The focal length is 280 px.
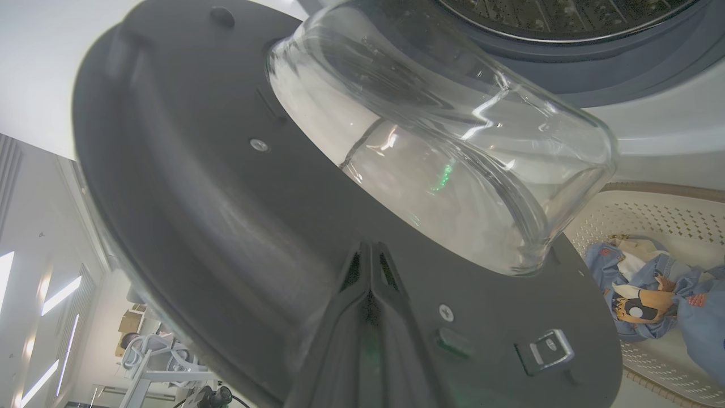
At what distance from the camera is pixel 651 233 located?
1.251ft

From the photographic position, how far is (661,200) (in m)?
0.360

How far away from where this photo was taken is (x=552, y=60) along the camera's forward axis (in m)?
0.339

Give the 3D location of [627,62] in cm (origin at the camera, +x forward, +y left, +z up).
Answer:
(29.4, -29.9, 18.4)

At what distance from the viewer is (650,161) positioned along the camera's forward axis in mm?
319

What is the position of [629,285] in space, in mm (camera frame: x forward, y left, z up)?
(400, -402, -88)

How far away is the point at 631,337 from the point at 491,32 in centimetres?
49.5

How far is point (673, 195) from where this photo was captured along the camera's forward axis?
13.35 inches

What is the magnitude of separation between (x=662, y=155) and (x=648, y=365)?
0.969ft

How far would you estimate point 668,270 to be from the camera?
1.289ft

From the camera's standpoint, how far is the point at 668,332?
38.6 centimetres

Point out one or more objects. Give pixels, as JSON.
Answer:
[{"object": "glass bowl", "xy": [453, 170]}]

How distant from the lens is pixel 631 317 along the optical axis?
1.345 feet

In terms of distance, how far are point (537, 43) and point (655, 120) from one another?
16.2 centimetres
